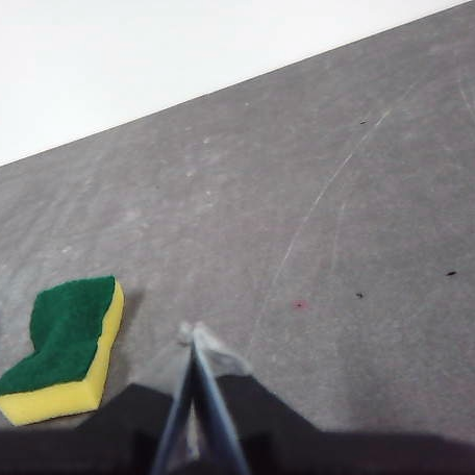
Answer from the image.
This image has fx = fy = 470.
est. length of the cloth (cm) ... 10.9
the cloth distance to camera (cm) ... 29.1
